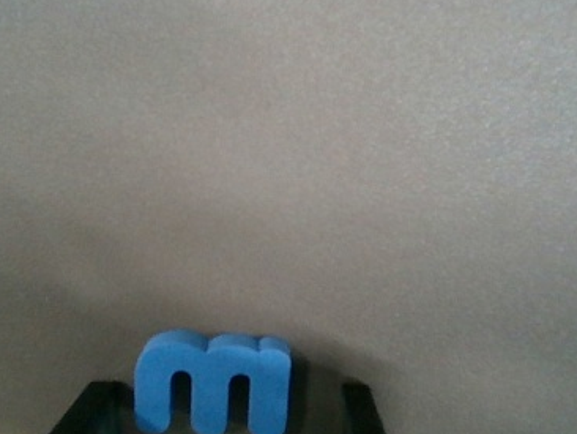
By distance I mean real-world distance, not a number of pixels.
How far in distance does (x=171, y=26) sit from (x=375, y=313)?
8.1cm

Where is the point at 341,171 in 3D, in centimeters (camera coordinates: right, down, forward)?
(1.2, -1.0, 13.9)

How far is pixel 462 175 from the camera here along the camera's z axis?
0.462ft

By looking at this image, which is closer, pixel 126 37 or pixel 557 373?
pixel 126 37

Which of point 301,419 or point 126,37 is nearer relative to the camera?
point 126,37

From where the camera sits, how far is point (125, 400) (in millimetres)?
150

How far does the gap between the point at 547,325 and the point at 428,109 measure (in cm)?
6.1

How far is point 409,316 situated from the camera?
0.148 meters

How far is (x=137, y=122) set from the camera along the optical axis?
5.31 inches

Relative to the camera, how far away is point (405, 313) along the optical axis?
148 millimetres

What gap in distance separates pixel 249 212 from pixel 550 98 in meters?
0.072

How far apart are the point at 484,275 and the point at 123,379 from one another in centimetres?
9.1

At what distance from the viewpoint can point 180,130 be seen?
136 mm

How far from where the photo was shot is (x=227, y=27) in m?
0.131

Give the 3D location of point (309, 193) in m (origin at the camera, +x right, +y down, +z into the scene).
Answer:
(0.005, -0.005, 0.140)

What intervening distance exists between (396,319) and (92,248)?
74 mm

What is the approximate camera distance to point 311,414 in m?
0.153

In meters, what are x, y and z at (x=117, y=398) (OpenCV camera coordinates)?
(-0.042, 0.045, 0.150)

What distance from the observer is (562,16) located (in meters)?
0.134

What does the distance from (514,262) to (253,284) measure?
62 mm
